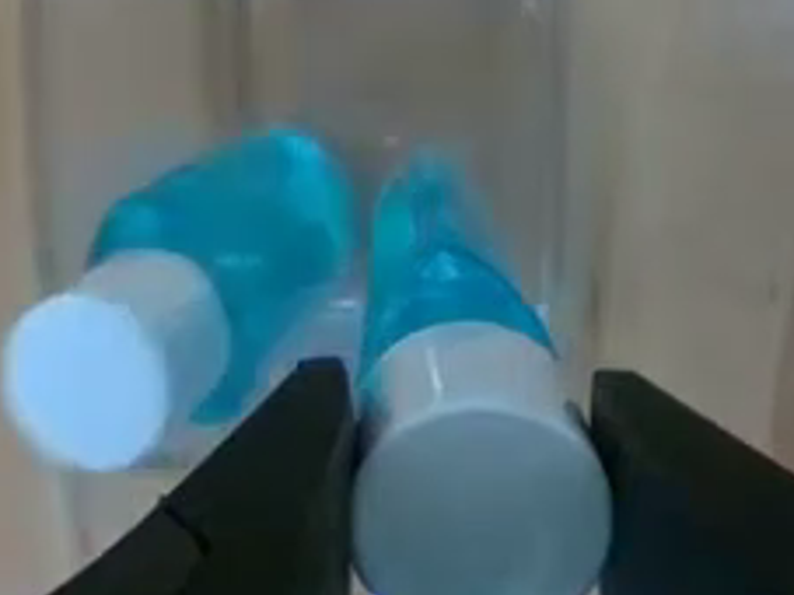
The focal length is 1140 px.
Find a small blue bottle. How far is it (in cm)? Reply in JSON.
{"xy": [456, 449], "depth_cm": 9.1}
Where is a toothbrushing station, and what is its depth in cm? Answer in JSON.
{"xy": [295, 68], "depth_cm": 21.7}
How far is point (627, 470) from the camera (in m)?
0.087
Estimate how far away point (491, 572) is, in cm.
9.2
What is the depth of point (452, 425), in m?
0.090
